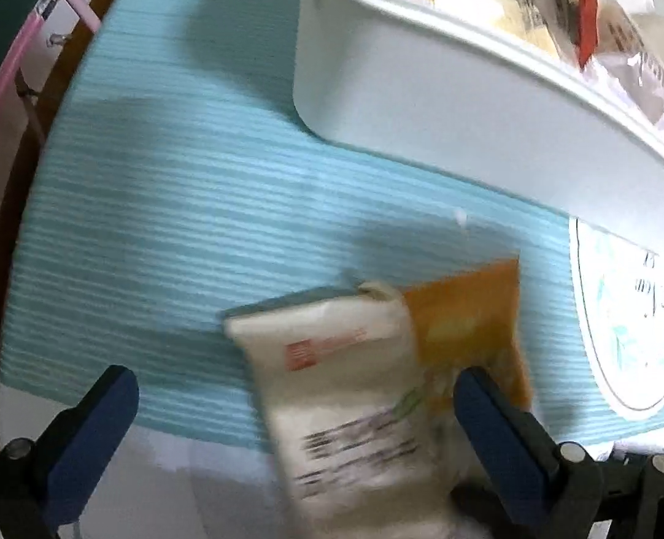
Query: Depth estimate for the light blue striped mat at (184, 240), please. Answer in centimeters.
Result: 13 cm
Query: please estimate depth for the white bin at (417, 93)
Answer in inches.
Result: 4 in
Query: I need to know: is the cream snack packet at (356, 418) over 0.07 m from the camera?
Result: yes
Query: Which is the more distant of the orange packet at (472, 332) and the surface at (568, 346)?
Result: the surface at (568, 346)
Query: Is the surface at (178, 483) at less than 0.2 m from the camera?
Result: yes
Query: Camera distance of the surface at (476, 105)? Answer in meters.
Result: 0.10 m
